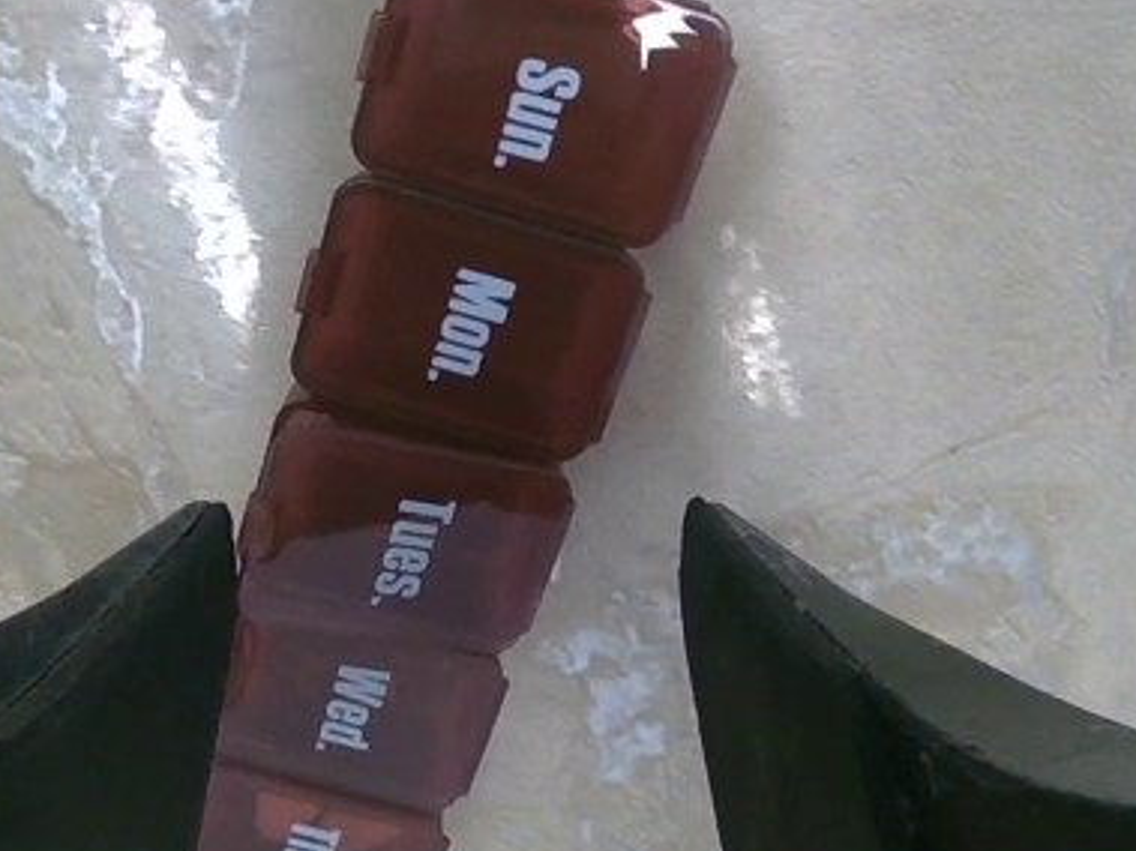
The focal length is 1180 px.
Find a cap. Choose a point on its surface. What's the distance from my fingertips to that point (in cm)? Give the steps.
Where the fingertips would meet: pixel (456, 529), depth: about 14.9 cm
Cap: pixel (547, 91), depth: about 12.8 cm
Forward = object depth - fingertip depth = 12.8 - 14.9 = -2.1 cm
Right of the fingertips: about 1.0 cm
Down from the fingertips: about -5.0 cm
Straight-line distance = sqrt(forward^2 + right^2 + down^2) = sqrt((-2.1)^2 + 1.0^2 + (-5.0)^2) = 5.5 cm
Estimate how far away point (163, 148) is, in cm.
15.8
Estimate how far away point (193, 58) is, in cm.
15.4
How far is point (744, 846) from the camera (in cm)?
11.3
